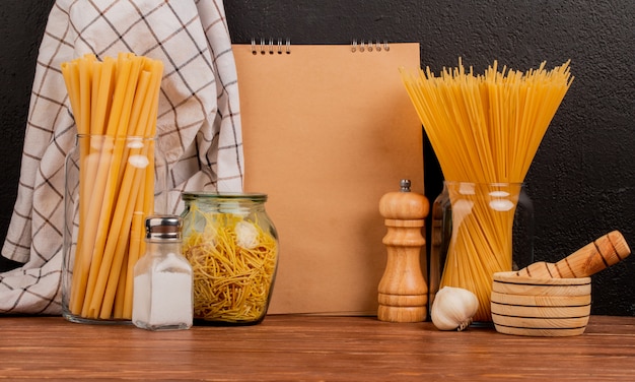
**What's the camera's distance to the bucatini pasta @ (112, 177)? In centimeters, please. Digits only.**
130.9

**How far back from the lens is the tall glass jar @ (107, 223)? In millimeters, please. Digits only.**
1309

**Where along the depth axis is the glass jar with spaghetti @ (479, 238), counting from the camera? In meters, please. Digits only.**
1.339

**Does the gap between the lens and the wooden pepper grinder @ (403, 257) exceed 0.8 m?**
yep

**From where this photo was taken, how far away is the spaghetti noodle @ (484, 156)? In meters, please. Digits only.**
1.333

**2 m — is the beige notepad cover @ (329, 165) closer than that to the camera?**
yep

